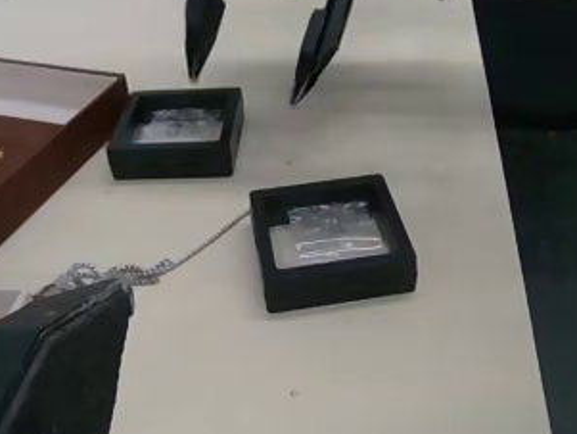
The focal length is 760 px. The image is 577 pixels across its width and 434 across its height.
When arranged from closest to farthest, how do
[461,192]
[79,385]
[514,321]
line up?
1. [79,385]
2. [514,321]
3. [461,192]

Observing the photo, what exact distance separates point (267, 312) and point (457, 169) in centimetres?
14.2

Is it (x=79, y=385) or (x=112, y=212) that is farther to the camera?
(x=112, y=212)

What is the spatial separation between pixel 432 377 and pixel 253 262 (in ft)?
0.354

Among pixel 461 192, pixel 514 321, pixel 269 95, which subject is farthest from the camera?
pixel 269 95

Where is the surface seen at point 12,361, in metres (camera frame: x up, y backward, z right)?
(-0.014, -0.073, -0.026)

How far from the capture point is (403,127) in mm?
447

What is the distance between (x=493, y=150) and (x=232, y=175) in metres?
0.147

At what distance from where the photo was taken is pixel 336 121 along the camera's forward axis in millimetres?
457

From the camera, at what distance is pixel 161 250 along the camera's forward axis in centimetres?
37.7

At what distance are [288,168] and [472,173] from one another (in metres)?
0.101

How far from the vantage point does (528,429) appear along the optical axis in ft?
0.902

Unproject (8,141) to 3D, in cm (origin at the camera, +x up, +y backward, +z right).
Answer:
(4.1, -41.6, -15.1)

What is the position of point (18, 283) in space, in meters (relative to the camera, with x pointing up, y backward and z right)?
(-0.032, -0.365, -0.129)

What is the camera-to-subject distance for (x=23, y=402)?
0.069 m

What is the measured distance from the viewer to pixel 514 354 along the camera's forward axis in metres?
0.304

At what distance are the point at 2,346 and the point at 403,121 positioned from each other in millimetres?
394

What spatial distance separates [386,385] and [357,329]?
33 millimetres

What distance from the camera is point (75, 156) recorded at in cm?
43.4

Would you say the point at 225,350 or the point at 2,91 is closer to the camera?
the point at 225,350

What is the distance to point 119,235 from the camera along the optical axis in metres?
0.389

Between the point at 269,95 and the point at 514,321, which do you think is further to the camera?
the point at 269,95

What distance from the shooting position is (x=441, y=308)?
1.079ft
